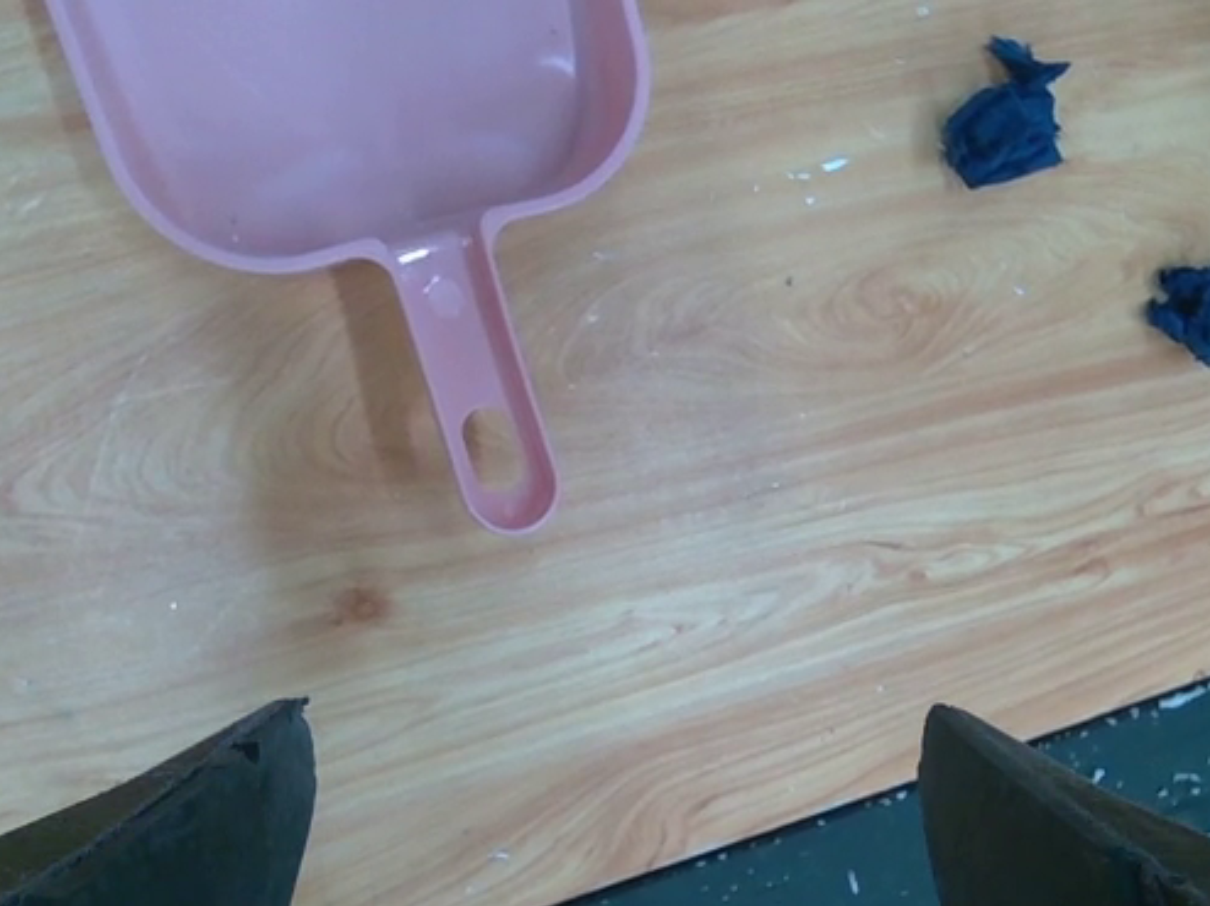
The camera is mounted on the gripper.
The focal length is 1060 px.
> Suppose the picture is rotated 270 degrees counterclockwise. Is the pink plastic dustpan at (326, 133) then in the bottom or top half?
top
> If I push the pink plastic dustpan from its left side, will it move away from the centre or toward the centre of the photo?
toward the centre
